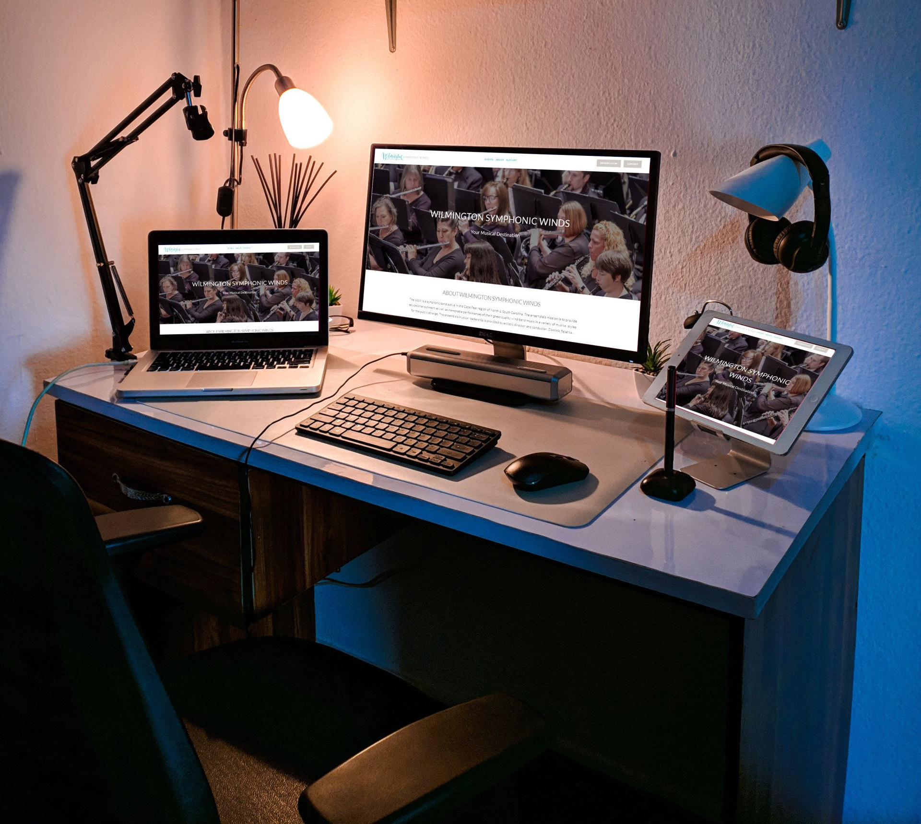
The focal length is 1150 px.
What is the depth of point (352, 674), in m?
1.632
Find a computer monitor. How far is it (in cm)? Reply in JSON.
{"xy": [529, 268], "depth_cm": 191.2}
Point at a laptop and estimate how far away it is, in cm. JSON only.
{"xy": [235, 314], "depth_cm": 210.7}
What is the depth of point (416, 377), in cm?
204.7
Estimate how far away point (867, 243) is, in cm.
186.6
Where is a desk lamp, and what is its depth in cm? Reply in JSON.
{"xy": [793, 240], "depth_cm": 173.8}
